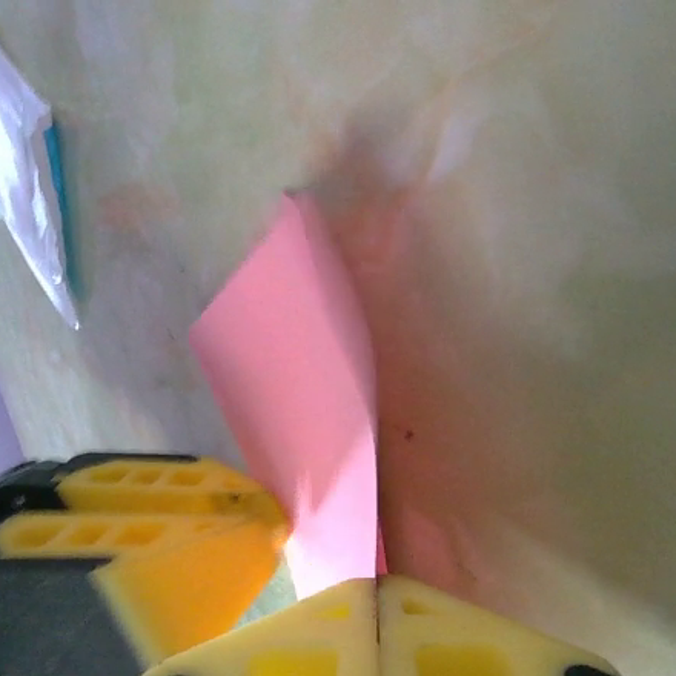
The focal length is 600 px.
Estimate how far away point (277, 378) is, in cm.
14.4
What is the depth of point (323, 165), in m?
0.109
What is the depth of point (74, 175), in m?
0.213
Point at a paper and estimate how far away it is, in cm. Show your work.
Position in the image: (280, 341)
Opposite edges: (248, 260), (376, 561)
Size in the image = √((376 - 248)² + (561 - 260)²) = 327 px
Actual size ≈ 7.5 cm
Distance from the camera = focal length · actual size / size in the image = 600 · 7.5 / 327 = 13.8 cm
